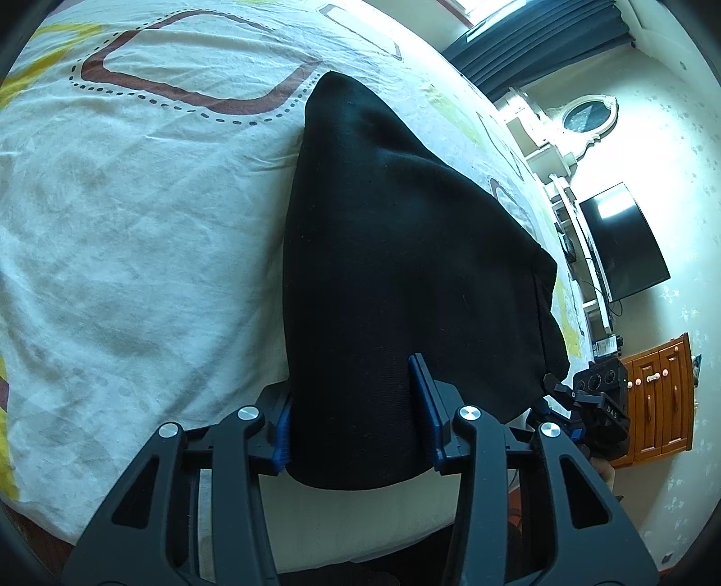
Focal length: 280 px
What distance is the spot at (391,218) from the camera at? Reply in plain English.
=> Measured from the camera, the spot at (391,218) is 5.3 inches away.
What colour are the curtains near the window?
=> The curtains are dark blue.
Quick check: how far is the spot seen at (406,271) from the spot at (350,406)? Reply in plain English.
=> The distance of the spot seen at (406,271) from the spot at (350,406) is about 2.7 inches.
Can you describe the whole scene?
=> A folded piece of black fabric lies on a bed covered with a pale patterned sheet, with a gripper at its near edge and a second device at its right side. Along the far side of the room are a dark-screened TV, a white-framed oval mirror, a wooden cabinet and dark curtains by a window.
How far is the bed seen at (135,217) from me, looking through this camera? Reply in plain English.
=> The range from the camera to the bed seen at (135,217) is 3.9 inches.
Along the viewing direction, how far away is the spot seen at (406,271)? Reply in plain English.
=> Looking through the camera, the spot seen at (406,271) is about 5.2 inches away.
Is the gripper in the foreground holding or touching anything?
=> Yes, its fingers are at the edge of a piece of black fabric and appear to be gripping it.
